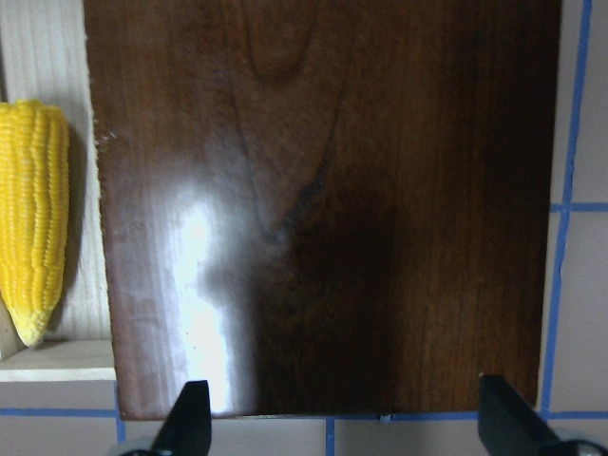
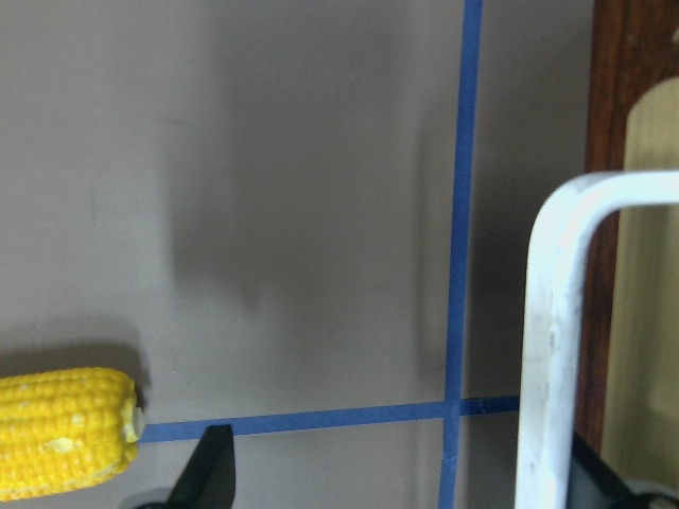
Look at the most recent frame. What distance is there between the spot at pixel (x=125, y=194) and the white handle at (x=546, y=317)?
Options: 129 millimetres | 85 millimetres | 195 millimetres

195 millimetres

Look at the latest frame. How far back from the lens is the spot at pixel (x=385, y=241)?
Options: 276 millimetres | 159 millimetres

276 millimetres

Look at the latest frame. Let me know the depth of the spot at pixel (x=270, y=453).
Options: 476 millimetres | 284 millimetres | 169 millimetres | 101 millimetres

284 millimetres

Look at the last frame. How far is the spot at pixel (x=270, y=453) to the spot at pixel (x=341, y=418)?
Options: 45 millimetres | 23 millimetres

45 millimetres

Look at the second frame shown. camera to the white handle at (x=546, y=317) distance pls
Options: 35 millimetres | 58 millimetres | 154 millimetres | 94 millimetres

154 millimetres

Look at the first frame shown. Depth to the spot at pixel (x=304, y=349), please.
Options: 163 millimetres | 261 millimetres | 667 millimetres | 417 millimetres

261 millimetres

